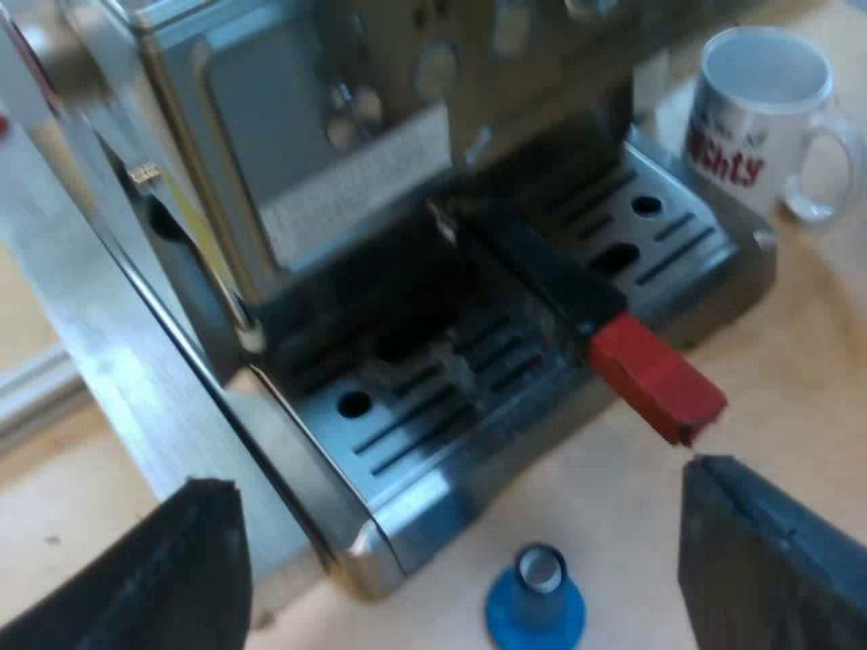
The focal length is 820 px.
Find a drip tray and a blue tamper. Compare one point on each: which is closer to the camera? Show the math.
Drip tray: at (393, 434), depth ≈ 42.5 cm
Blue tamper: at (535, 610), depth ≈ 37.8 cm
Depths: 37.8 < 42.5
Answer: blue tamper
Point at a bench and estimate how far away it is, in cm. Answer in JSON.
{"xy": [798, 381], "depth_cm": 49.8}
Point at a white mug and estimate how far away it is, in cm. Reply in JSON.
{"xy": [759, 110], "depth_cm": 49.8}
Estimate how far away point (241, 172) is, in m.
0.225
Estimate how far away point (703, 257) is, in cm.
48.0
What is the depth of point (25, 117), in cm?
59.5
